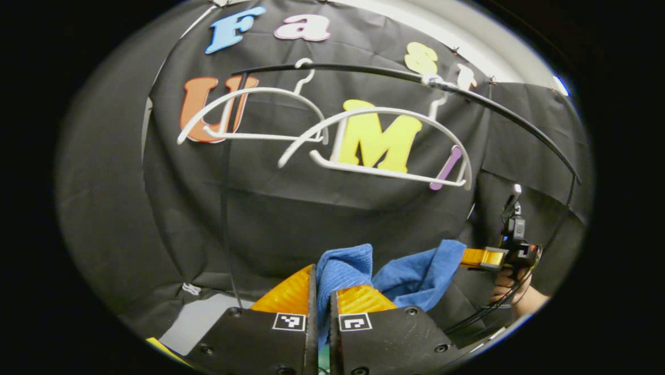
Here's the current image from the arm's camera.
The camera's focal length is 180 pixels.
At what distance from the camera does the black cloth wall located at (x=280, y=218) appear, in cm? 64.3 cm
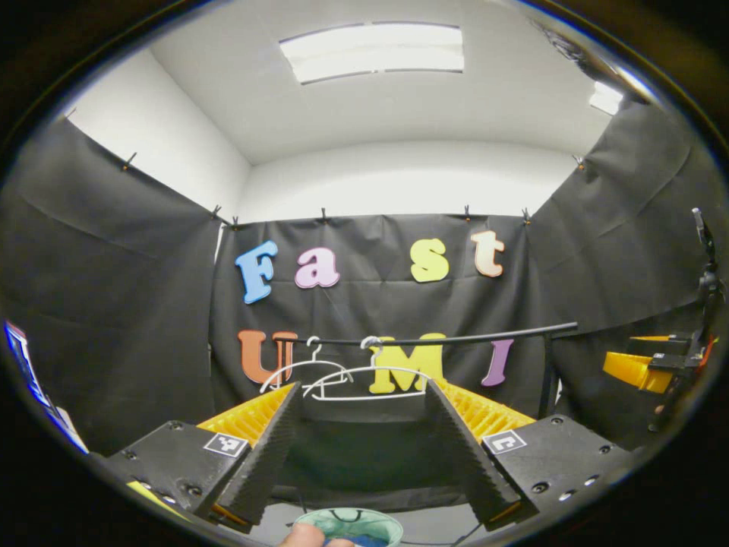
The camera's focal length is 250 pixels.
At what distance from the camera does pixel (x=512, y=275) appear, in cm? 93.7 cm
